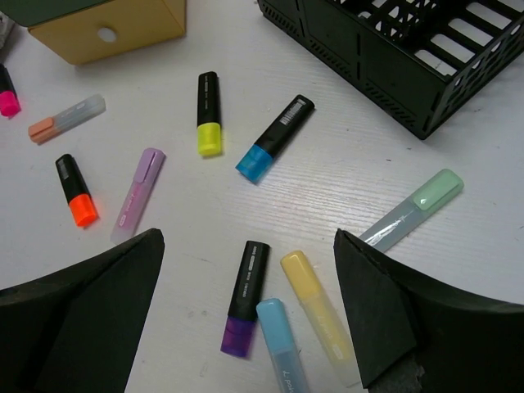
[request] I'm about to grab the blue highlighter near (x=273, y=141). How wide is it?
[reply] Maybe 0.03 meters.
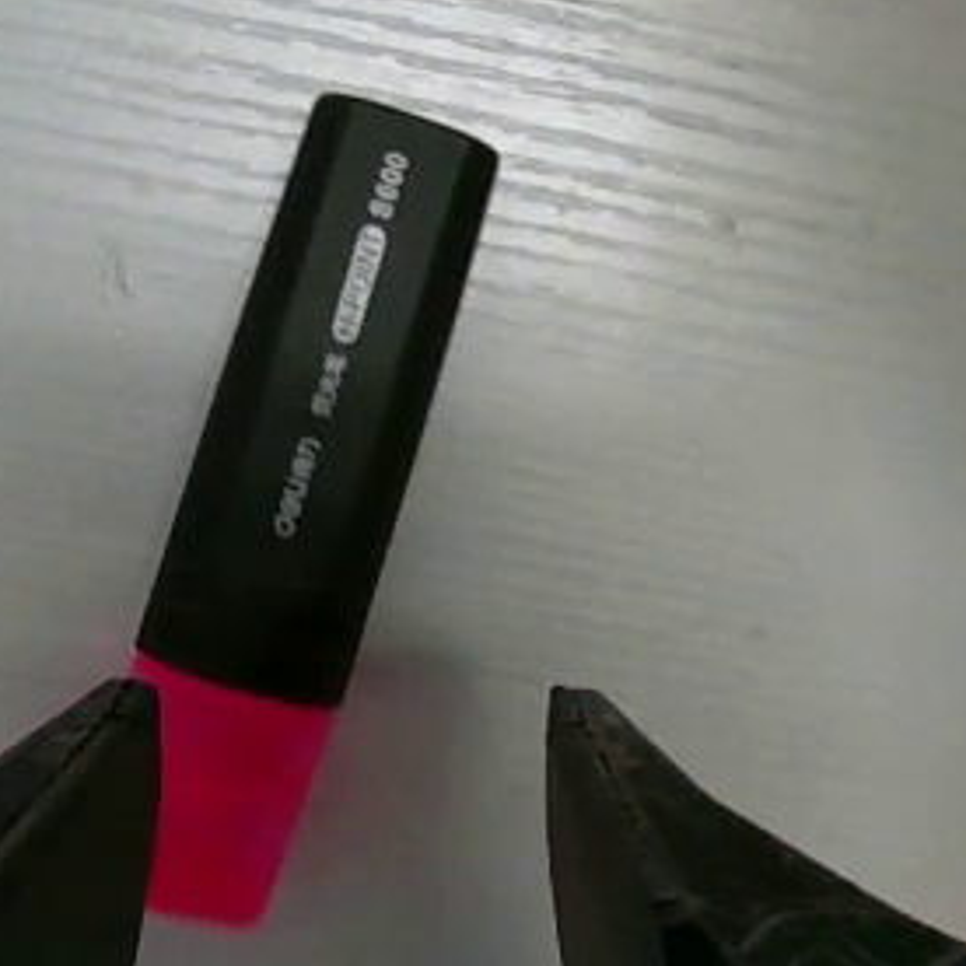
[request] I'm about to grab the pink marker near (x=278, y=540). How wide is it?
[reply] Maybe 0.03 meters.
